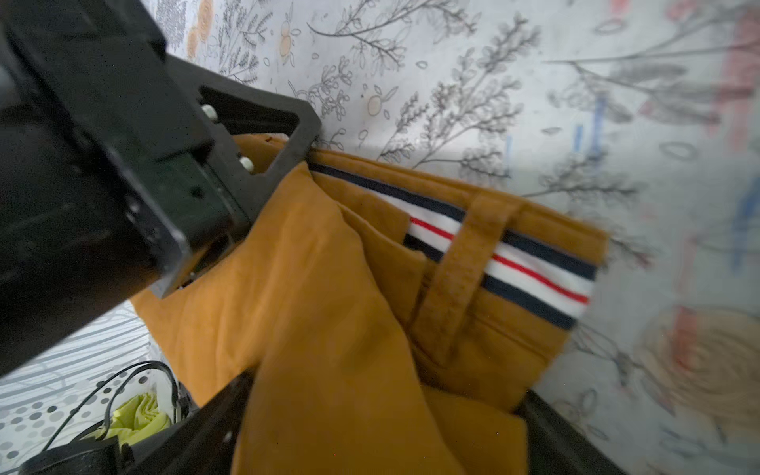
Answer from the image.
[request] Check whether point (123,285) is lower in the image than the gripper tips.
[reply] No.
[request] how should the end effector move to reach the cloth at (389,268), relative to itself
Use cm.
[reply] 0.4 cm right / 3.5 cm up / 2.0 cm forward.
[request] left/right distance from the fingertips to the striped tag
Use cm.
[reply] 4.7 cm right.
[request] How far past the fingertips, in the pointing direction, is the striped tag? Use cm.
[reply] 0.5 cm.
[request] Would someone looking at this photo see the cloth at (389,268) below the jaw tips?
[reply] No.
